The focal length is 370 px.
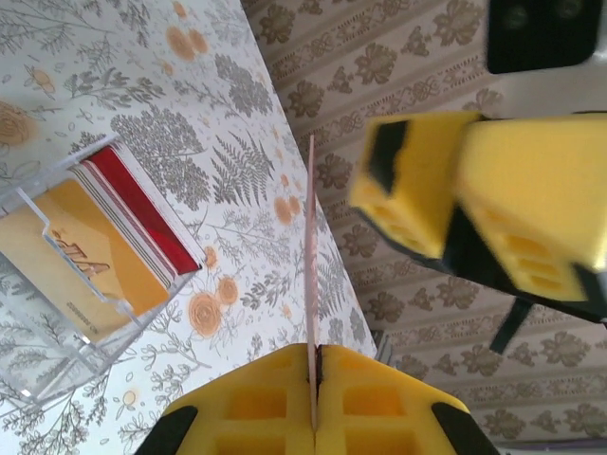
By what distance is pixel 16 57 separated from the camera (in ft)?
0.826

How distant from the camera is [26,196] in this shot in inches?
7.34

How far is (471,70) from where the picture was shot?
1.834ft

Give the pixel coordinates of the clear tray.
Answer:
(47, 374)

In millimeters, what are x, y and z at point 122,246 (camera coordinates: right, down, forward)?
(-103, 11, 206)

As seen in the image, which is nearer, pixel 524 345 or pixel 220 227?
pixel 220 227

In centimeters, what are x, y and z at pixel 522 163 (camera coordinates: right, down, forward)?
(4.6, -1.4, 7.8)

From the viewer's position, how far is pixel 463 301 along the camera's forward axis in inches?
25.37

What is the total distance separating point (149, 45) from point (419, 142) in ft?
1.187

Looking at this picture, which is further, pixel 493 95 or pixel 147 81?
pixel 493 95

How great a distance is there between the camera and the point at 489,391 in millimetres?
663

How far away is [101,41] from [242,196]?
0.202 meters

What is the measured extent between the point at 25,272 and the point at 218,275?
180 millimetres

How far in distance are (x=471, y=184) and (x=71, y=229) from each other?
0.659 ft

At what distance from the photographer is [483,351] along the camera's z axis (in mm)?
651

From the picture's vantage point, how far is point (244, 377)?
2.85 inches

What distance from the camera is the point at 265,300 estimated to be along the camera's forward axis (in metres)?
0.420

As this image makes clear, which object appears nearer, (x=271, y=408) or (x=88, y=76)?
(x=271, y=408)
